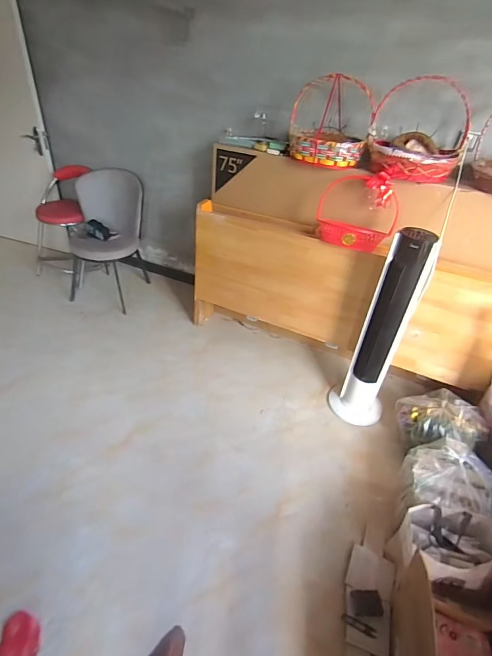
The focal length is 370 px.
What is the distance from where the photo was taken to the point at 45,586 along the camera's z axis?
1263 millimetres

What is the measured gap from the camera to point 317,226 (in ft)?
5.94

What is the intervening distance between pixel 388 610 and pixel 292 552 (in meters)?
0.35

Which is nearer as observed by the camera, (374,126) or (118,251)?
(374,126)

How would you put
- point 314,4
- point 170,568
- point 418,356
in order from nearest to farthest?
point 170,568, point 314,4, point 418,356

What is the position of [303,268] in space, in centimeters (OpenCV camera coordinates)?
(30.0, -31.4, 193.9)

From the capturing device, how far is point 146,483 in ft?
5.09

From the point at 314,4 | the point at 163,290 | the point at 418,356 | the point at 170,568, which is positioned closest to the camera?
the point at 170,568

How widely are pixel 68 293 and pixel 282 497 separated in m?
1.97

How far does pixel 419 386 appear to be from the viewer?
6.867 feet

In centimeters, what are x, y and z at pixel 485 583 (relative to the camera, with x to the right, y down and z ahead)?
(79.6, 84.9, 125.9)

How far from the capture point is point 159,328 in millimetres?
2306

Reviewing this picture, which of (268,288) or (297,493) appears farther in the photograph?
(268,288)

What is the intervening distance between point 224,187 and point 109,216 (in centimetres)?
79.6

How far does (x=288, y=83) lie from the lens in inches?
71.45

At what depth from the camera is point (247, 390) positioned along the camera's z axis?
2066mm

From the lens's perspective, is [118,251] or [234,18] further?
[118,251]

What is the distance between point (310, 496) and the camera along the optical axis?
1.60 m

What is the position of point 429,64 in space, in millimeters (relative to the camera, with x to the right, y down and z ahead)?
(762, -1095, 1517)

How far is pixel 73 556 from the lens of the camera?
1.33 m

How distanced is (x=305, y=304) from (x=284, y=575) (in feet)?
4.06

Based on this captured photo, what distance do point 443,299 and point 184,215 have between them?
1653 mm

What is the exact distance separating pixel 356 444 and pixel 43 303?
2.14 m
